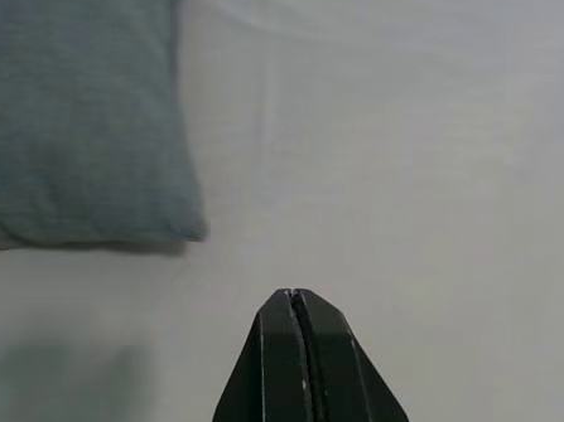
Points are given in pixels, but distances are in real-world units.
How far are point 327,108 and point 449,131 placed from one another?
3.55 inches

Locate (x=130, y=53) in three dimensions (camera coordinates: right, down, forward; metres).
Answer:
(-0.102, -0.106, 0.342)

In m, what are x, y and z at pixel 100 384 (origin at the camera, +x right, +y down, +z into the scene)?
(-0.114, 0.109, 0.307)

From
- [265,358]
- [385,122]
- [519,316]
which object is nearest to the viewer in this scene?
[265,358]

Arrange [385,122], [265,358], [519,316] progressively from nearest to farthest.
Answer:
[265,358]
[519,316]
[385,122]

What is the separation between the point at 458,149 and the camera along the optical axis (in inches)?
14.44

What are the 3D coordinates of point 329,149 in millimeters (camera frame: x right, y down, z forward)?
(34, -44, 373)

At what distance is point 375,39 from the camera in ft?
1.440

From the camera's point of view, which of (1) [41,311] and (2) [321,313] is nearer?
(2) [321,313]

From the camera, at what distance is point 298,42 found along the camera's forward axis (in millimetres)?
438

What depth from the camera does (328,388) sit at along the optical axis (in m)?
0.074

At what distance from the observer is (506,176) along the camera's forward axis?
0.352m

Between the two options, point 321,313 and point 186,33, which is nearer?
point 321,313

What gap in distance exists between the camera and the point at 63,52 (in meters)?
0.312

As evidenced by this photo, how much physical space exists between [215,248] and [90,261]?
0.284 ft

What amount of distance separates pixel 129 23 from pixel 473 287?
0.949ft

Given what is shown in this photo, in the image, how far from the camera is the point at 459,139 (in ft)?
1.221

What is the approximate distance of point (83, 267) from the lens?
1.116ft

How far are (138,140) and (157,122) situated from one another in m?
0.023

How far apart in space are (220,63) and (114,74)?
0.128 meters

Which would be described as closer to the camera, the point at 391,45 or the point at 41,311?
the point at 41,311

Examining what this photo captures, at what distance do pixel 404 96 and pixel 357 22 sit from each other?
0.319 feet

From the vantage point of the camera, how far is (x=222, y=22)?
1.496 feet
